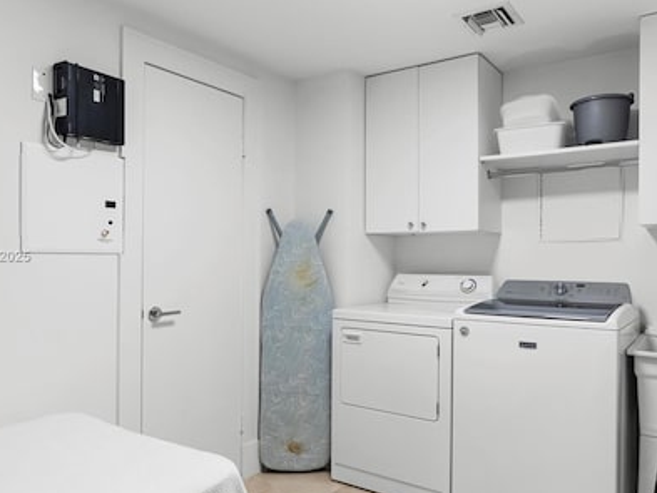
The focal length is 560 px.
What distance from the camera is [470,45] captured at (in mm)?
3006

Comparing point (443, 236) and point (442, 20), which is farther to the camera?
point (443, 236)

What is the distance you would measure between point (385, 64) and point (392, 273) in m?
1.35

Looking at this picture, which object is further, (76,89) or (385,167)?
(385,167)

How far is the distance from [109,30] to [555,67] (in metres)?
2.40

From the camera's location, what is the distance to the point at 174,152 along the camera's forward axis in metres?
2.87

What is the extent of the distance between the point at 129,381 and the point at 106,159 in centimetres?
103

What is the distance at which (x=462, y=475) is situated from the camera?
2.69m

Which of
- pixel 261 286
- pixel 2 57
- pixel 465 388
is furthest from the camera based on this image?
pixel 261 286

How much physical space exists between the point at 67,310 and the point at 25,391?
0.36 m

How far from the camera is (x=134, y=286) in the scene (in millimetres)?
2664

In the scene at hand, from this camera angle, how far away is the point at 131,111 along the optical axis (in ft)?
8.72

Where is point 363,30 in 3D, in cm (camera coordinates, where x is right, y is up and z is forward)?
(18, 110, 285)

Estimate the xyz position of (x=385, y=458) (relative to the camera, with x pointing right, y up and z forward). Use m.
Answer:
(0.31, -1.15, 2.99)

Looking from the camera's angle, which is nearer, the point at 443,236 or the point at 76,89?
the point at 76,89

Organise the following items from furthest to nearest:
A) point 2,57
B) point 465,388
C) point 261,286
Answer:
1. point 261,286
2. point 465,388
3. point 2,57

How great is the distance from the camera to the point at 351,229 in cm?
343

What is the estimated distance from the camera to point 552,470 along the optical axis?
2421mm

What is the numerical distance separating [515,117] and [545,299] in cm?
101

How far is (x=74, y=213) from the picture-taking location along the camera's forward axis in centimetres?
241

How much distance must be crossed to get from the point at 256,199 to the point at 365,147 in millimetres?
779

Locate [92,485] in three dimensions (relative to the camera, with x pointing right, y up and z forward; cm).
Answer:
(-65, -66, 156)

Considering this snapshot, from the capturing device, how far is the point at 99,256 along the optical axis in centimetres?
252
